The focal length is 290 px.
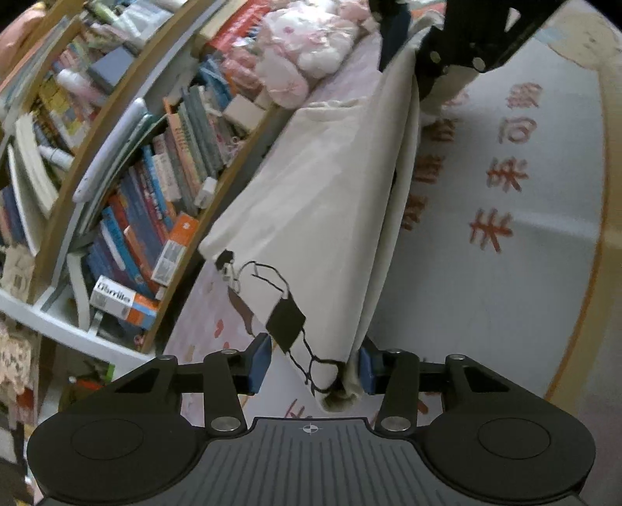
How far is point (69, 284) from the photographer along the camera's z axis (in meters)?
0.58

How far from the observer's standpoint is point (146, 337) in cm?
52.8

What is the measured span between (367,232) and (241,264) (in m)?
0.18

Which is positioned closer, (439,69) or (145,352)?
(439,69)

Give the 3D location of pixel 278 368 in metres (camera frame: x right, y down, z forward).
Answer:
(-0.026, 0.075, 0.220)

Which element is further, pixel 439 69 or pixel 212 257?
pixel 212 257

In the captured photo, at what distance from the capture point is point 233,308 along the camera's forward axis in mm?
333

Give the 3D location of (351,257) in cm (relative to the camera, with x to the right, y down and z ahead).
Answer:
(1.8, -0.7, 13.4)

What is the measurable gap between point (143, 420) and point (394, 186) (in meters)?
0.14

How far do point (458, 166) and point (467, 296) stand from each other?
0.09m

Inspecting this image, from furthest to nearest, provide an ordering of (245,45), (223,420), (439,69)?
(245,45), (439,69), (223,420)

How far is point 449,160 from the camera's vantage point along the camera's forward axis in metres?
0.17

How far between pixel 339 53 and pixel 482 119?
37.3cm

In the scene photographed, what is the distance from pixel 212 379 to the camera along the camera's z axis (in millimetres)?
81

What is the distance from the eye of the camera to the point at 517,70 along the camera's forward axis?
5.44 inches

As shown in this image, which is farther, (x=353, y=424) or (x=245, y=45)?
(x=245, y=45)

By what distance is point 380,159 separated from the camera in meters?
0.13

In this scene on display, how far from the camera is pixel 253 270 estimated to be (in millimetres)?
263

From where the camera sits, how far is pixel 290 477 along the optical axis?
4.5 centimetres

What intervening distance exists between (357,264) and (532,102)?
162 millimetres

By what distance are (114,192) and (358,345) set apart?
0.59 meters

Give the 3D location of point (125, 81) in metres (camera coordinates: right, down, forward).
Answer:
(-0.332, -0.339, 0.360)

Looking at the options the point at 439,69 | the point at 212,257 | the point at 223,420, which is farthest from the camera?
the point at 212,257
